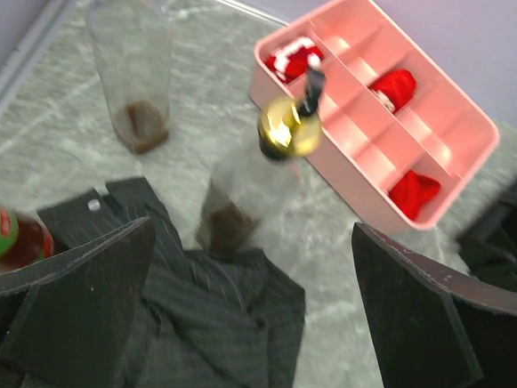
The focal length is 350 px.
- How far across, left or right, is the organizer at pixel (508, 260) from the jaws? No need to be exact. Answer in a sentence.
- That's 305 mm right.
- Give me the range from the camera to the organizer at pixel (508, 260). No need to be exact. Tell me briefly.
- 428 mm or so.
